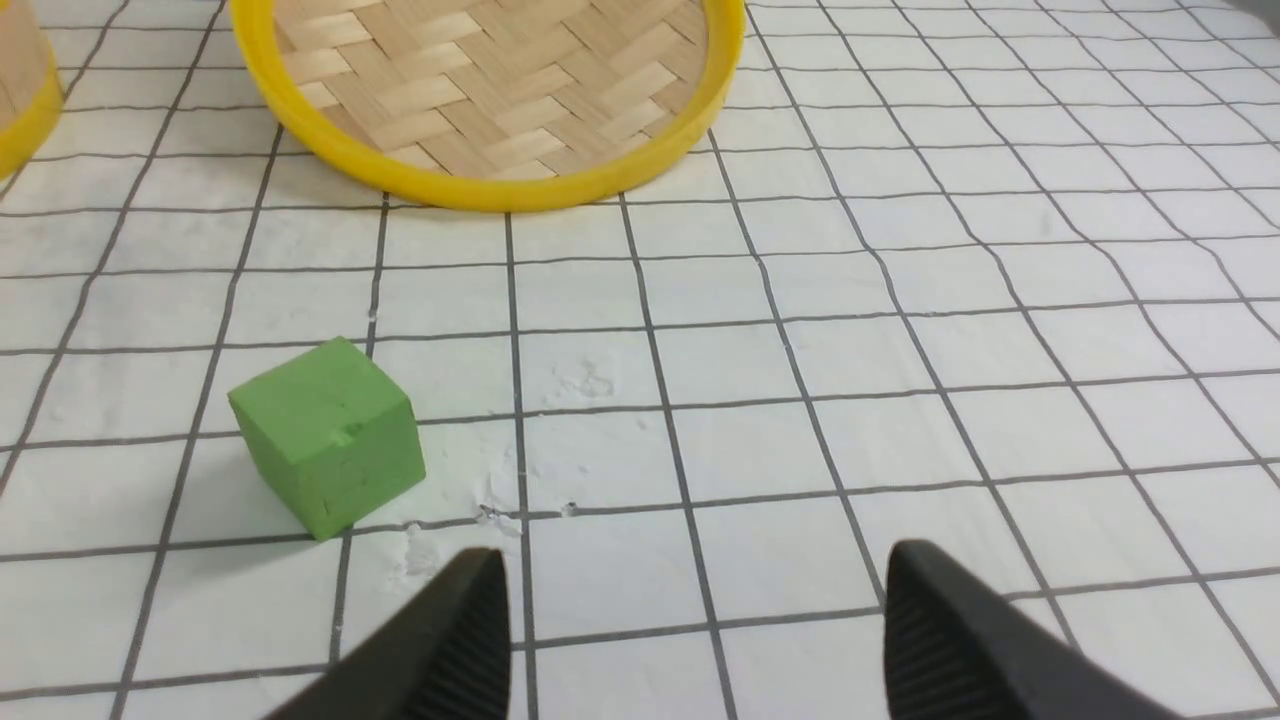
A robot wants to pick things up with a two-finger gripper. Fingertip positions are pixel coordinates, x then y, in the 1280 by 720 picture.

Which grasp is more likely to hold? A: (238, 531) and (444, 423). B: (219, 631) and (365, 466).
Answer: A

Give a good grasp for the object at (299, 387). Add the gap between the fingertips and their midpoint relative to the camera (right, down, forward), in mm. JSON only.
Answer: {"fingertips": [[269, 544], [417, 410]], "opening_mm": 57, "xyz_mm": [-87, 27, 255]}

